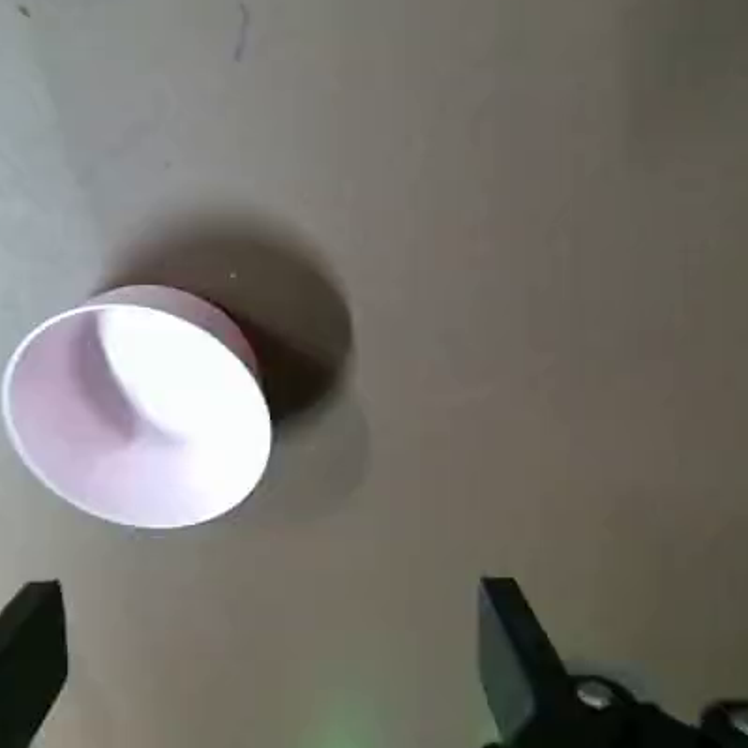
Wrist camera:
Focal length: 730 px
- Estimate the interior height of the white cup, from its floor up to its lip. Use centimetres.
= 4.5
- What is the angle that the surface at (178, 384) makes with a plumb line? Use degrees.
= 88
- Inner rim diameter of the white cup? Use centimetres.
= 10.8
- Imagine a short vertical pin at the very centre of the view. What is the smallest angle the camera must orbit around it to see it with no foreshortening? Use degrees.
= 58
